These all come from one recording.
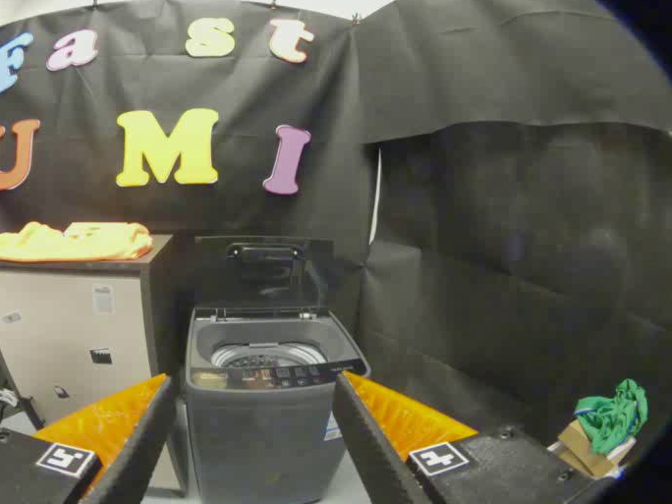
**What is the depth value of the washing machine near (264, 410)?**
48.7 centimetres.

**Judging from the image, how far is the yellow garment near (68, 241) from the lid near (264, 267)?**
47.0 centimetres.

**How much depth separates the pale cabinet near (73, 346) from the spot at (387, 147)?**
74.4 centimetres.

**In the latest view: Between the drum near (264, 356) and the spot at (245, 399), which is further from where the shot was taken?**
The drum near (264, 356).

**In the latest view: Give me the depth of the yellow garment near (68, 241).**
43.1 centimetres.

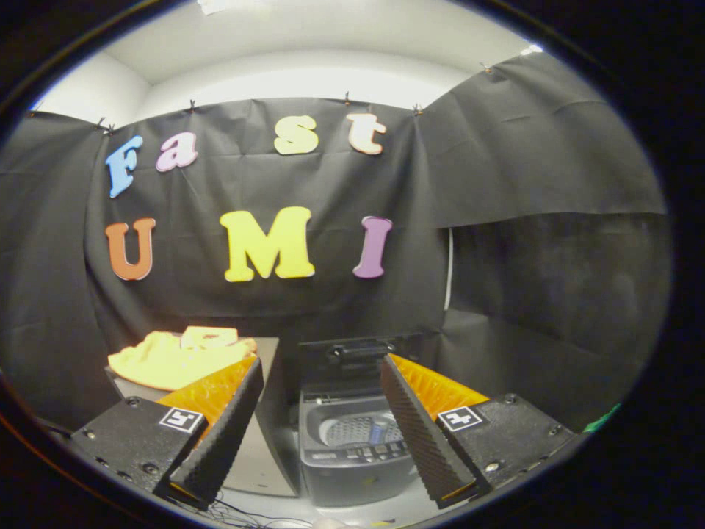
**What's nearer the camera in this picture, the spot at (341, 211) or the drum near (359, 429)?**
The drum near (359, 429).

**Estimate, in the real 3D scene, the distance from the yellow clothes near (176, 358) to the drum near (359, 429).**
53.8 centimetres.

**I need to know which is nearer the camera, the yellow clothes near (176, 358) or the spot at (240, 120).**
The yellow clothes near (176, 358).

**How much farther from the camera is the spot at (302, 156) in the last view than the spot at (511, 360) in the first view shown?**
17.8 centimetres.

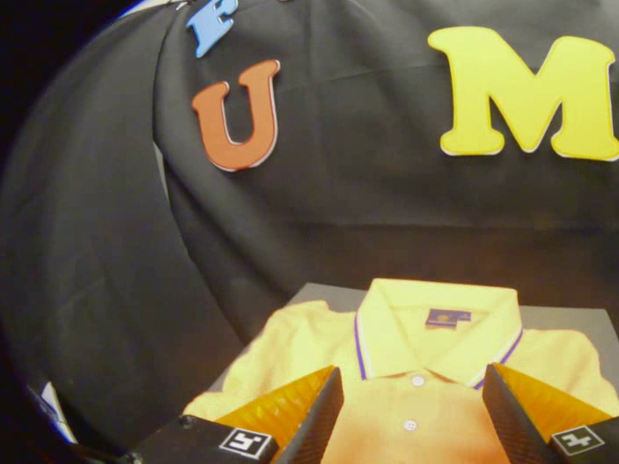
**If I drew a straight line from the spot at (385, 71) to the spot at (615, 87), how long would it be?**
47.6 centimetres.

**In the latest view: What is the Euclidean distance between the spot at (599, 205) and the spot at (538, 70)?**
34.9 centimetres.

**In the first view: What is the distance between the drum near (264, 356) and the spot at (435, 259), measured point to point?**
61.3 centimetres.

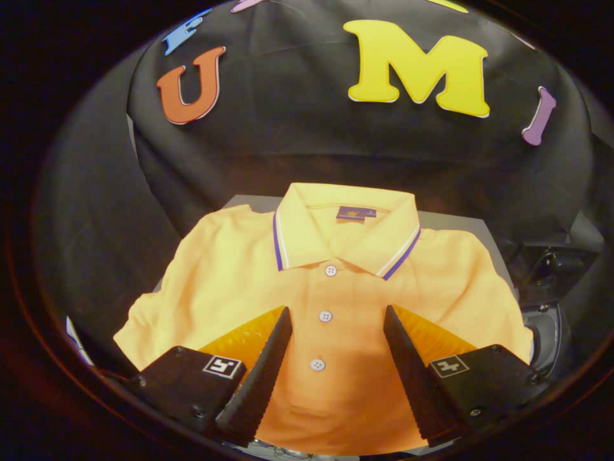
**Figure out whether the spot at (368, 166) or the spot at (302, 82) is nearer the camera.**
The spot at (302, 82).

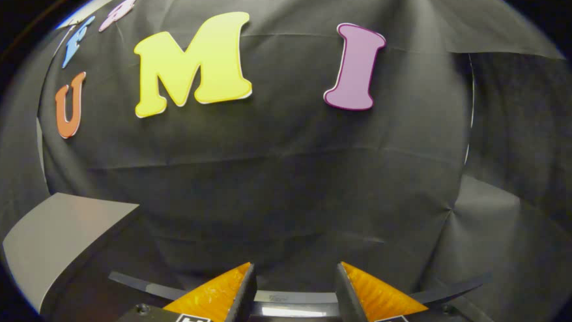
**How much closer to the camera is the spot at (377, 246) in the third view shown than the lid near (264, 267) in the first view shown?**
13.4 centimetres.

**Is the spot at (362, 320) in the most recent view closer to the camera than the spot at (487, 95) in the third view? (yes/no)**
Yes.

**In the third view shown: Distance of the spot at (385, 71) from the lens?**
47.0 centimetres.

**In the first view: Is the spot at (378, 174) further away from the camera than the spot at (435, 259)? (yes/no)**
Yes.

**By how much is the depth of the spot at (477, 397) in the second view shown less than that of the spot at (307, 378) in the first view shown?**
45.7 centimetres.

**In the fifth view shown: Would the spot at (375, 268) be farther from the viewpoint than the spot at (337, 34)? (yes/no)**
Yes.

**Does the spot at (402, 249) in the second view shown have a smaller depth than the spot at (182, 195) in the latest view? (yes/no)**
No.

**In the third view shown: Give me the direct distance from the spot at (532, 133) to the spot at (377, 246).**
44.1 centimetres.

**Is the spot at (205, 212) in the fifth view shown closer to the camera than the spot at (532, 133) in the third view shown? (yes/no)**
No.

